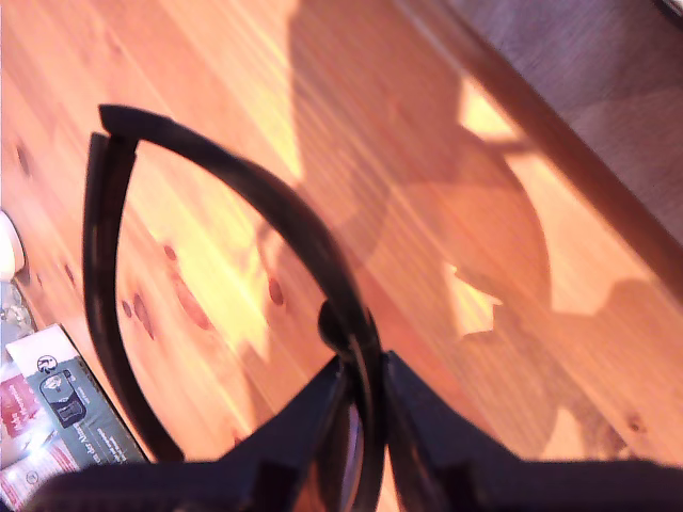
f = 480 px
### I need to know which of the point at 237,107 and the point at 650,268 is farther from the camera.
point at 237,107

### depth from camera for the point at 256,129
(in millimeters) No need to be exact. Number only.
228

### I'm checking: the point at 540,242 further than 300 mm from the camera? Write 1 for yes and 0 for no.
0

